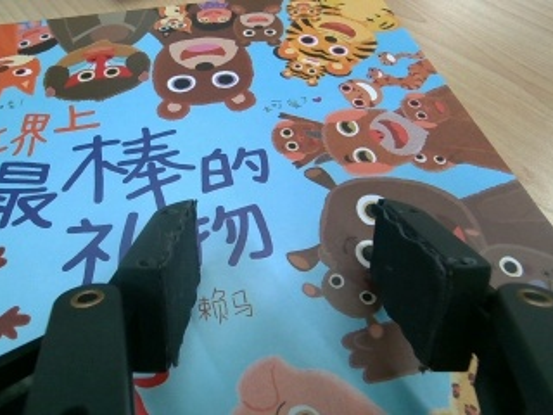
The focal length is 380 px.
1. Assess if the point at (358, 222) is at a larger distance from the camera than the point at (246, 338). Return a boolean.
true
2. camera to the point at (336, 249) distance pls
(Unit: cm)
approx. 11.4 cm
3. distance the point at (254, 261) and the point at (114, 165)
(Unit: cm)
approx. 6.2 cm
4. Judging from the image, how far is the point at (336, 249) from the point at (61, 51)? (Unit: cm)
approx. 15.2 cm
